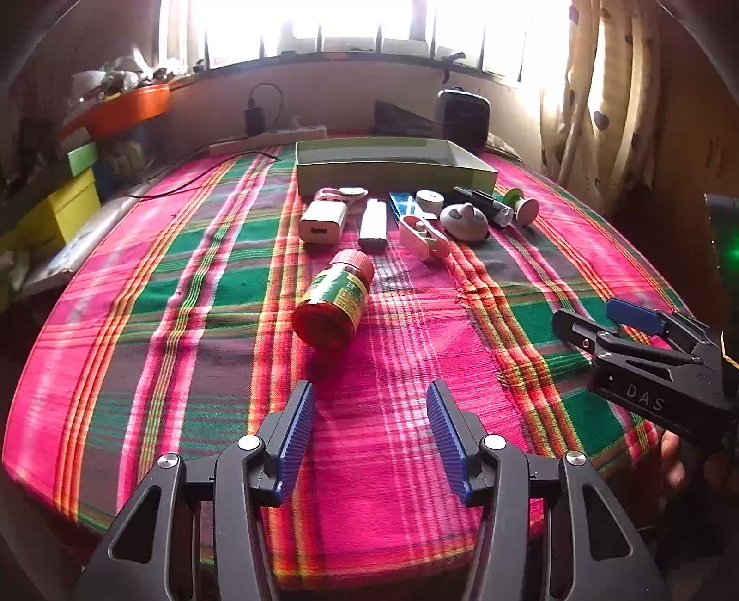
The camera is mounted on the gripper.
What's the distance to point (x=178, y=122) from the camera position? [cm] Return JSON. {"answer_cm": 46.9}
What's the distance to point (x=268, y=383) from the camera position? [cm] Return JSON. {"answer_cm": 13.2}
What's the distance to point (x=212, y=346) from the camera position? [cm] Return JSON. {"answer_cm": 14.4}
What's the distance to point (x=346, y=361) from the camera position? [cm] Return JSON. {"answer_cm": 14.3}
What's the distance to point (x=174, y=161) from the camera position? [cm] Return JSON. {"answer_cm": 48.6}
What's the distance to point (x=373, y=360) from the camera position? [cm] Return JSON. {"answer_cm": 14.4}
